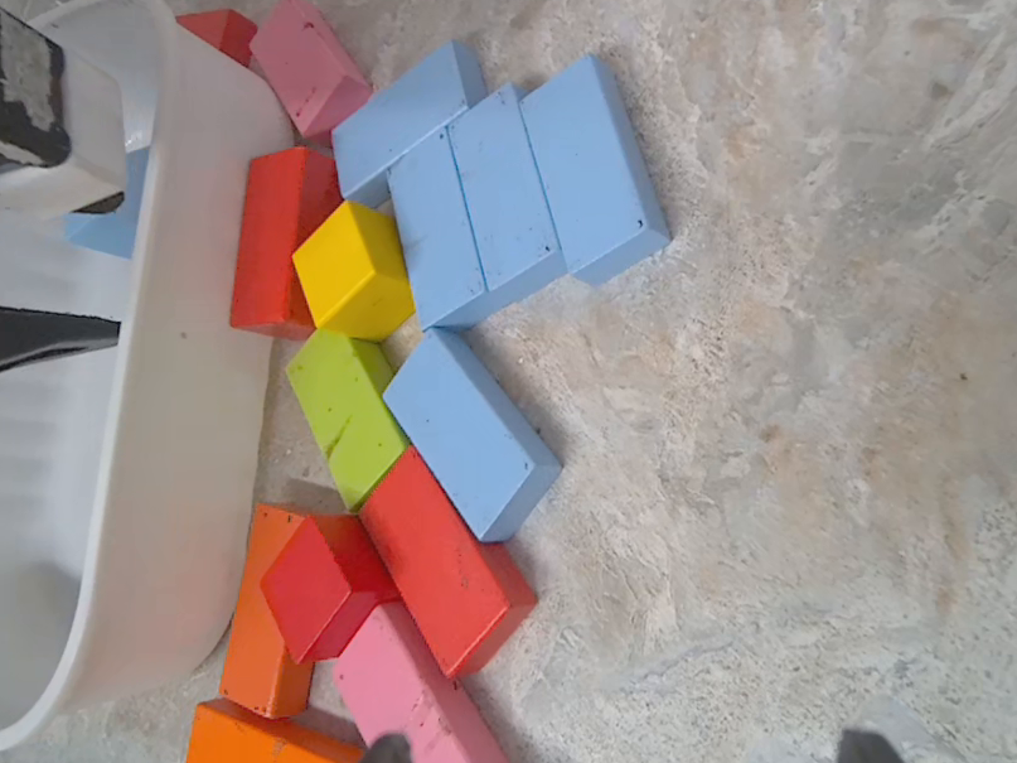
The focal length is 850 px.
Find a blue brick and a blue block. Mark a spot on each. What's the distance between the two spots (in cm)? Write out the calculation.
Blue brick: at (605, 206), depth ~ 25.4 cm
Blue block: at (488, 458), depth ~ 25.7 cm
Offset in the image plane ~ 7.9 cm
Depth offset = 25.7 - 25.4 = 0.3 cm
Distance = sqrt(offset in the image plane**2 + depth offset**2) = sqrt(7.9**2 + 0.3**2) = 7.9 cm
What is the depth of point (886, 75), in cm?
23.1
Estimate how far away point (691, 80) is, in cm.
26.4
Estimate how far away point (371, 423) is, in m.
0.284
